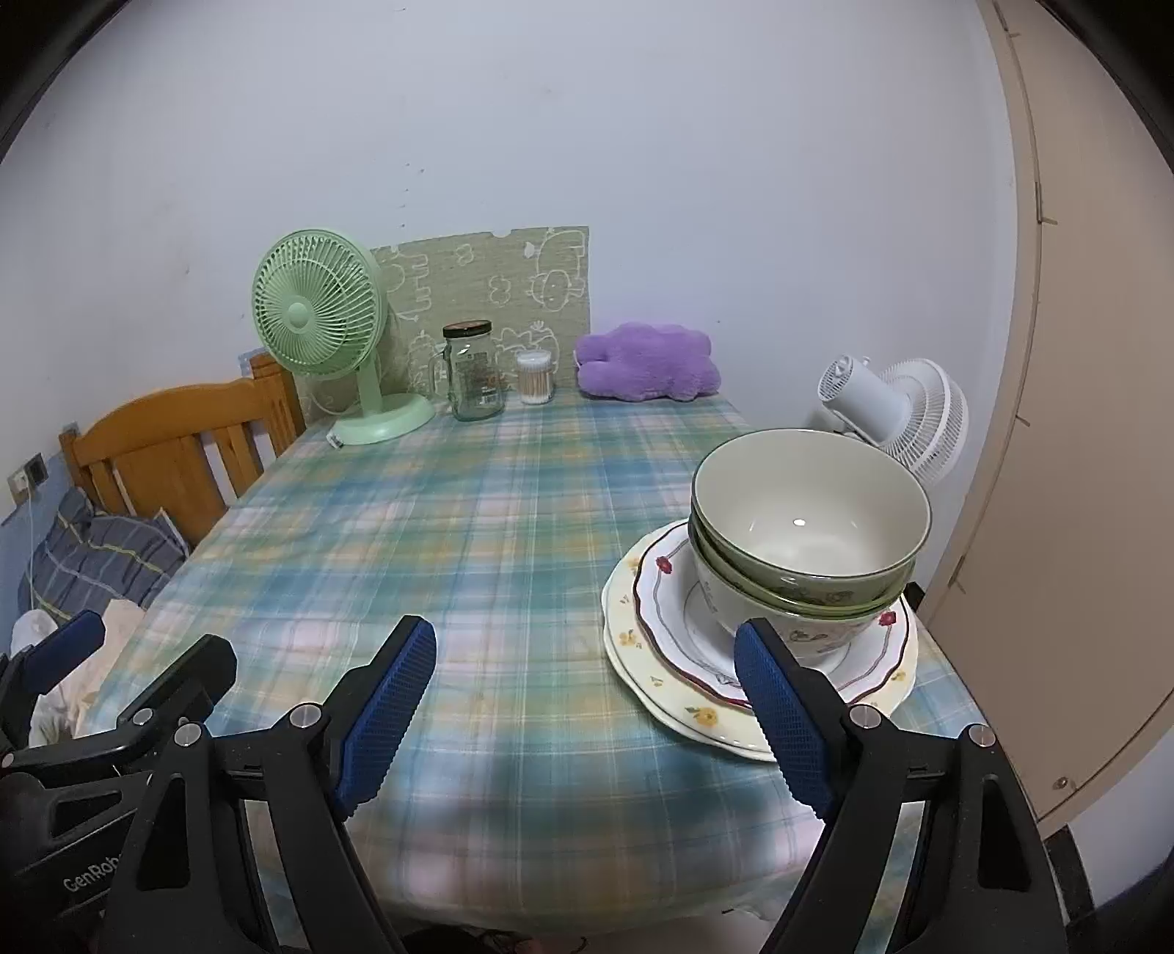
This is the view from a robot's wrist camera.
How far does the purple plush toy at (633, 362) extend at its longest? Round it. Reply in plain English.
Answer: That's around 21cm.
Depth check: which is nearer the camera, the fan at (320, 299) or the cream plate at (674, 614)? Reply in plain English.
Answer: Pretty sure it's the cream plate.
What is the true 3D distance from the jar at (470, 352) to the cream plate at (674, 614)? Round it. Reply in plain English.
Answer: approx 48cm
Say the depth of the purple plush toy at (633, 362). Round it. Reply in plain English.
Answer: Roughly 66cm from the viewpoint.
